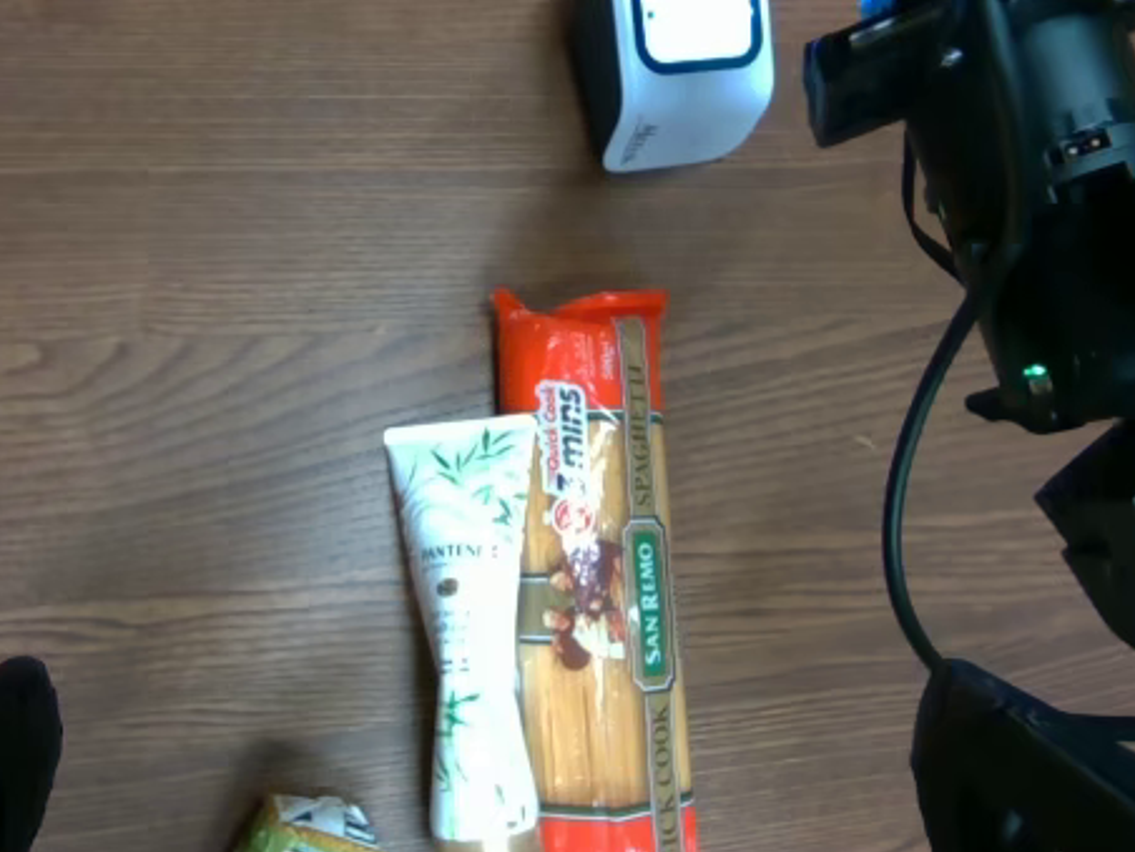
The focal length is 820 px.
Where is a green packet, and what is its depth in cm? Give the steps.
Pixel: (310, 830)
Edge pixels: (249, 831), (372, 831)
Size in the image = 372 - 249 = 123 px
True size ~ 5.1 cm
Distance from the camera = focal length * true size / size in the image = 820 * 5.1 / 123 = 34.0 cm
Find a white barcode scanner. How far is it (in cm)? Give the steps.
Pixel: (674, 16)
Edge pixels: (578, 67), (772, 67)
Size in the image = 772 - 578 = 194 px
True size ~ 10.2 cm
Distance from the camera = focal length * true size / size in the image = 820 * 10.2 / 194 = 43.1 cm
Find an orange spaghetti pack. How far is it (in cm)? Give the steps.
Pixel: (578, 353)
Edge pixels: (522, 582), (667, 573)
Size in the image = sqrt((667 - 522)**2 + (582 - 573)**2) = 145 px
True size ~ 7.2 cm
Distance from the camera = focal length * true size / size in the image = 820 * 7.2 / 145 = 40.7 cm
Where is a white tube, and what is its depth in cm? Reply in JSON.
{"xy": [460, 463], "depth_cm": 38.7}
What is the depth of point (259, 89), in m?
0.44
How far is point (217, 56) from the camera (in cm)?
43.6
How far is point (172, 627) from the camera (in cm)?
37.6
